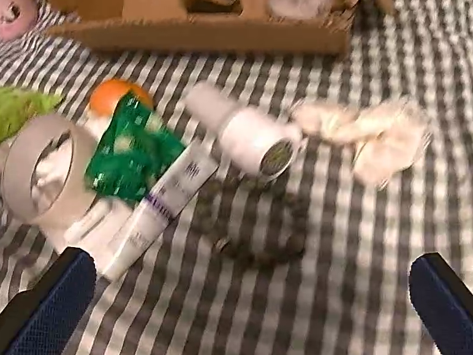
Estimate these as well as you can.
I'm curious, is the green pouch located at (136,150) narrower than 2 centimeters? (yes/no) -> No.
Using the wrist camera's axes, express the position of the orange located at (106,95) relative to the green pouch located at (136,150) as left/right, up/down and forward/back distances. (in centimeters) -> Left by 4.0 centimeters / up by 4.4 centimeters / forward by 3.8 centimeters.
